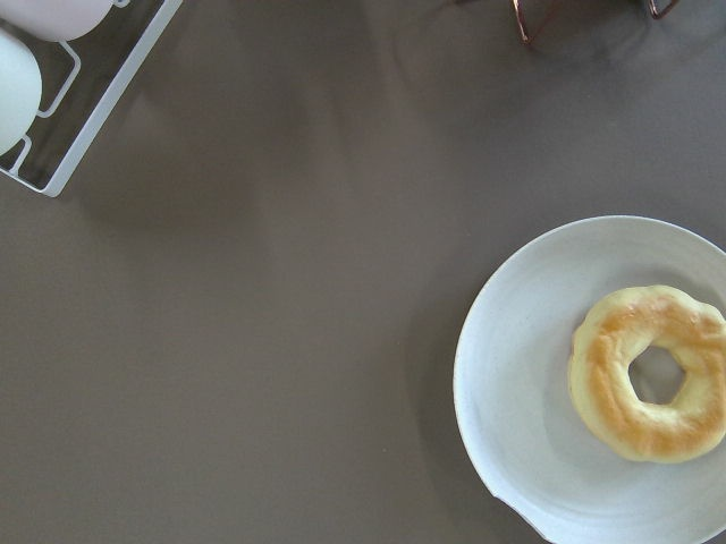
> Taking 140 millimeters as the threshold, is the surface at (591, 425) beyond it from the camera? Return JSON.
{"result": true}
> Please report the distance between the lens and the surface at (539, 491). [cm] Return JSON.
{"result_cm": 32.3}
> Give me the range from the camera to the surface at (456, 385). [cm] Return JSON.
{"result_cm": 31.4}
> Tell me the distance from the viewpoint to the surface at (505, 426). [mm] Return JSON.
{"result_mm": 327}
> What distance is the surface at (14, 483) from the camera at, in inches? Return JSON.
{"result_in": 12.7}
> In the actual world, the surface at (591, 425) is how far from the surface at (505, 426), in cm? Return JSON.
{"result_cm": 5.0}
